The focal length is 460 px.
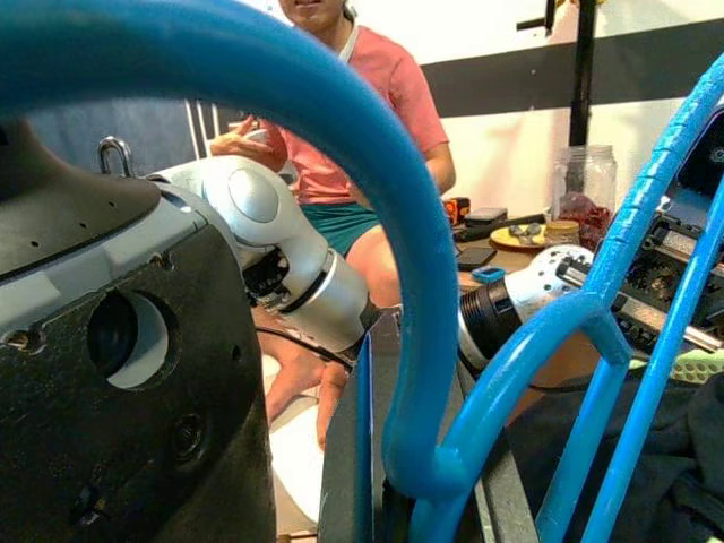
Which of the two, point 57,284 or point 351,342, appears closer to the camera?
point 57,284

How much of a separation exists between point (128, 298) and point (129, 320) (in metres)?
0.010

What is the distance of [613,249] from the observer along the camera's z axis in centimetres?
9.5

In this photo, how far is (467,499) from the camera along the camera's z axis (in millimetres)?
60

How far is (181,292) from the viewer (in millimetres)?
211

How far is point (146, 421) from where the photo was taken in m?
0.192

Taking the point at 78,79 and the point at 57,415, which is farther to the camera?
the point at 57,415

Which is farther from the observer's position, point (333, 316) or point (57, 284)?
point (333, 316)

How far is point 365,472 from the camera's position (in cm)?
6.5

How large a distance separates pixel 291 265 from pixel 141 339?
138 millimetres

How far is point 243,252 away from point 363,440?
245 millimetres

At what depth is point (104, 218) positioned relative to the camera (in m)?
0.189

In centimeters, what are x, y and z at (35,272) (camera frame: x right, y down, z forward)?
(-11.3, 0.2, 15.9)

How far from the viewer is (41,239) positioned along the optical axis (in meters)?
0.166

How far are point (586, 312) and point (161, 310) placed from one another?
0.179 meters

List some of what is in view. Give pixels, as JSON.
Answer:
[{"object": "red shirt", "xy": [410, 104]}]

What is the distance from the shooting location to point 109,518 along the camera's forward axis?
0.179 meters

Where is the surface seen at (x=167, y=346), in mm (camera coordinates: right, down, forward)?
(-87, 36, 206)
